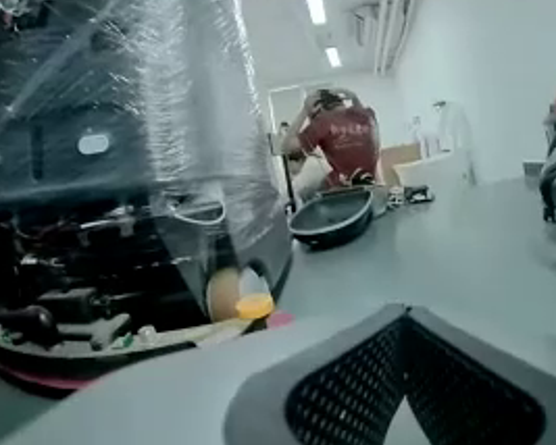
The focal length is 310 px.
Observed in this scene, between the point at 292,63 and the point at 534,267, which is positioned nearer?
the point at 534,267

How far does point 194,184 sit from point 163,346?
254 millimetres

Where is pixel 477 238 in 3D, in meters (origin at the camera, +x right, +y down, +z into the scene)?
(0.603, 0.071, 0.844)

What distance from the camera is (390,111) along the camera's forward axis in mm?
4695

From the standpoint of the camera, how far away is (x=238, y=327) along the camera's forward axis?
499mm

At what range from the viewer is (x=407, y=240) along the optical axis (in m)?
1.032

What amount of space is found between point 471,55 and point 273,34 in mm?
3471

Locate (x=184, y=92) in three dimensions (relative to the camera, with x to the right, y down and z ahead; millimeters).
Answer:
(-170, -213, 534)

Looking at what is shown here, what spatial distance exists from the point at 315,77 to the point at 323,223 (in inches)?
171.69

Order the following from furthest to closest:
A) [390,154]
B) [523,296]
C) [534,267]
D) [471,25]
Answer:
1. [390,154]
2. [471,25]
3. [534,267]
4. [523,296]

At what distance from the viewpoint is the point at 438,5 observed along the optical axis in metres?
2.363

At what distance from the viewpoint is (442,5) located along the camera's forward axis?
2.266 metres

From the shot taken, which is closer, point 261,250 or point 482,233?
point 261,250

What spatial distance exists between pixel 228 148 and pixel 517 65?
1.810 m

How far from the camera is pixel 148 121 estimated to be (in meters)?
0.512

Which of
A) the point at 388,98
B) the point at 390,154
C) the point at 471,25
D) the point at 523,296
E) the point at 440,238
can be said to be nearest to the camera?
the point at 523,296

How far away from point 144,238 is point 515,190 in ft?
5.291

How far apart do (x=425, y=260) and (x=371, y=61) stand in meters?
4.893

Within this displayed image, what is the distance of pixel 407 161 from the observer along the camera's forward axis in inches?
147.12

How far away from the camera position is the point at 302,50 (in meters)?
4.720

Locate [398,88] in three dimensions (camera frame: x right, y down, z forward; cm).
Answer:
(193.6, -227.3, 469.9)

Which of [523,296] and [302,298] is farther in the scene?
[302,298]

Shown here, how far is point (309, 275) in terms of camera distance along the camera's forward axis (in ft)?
3.138
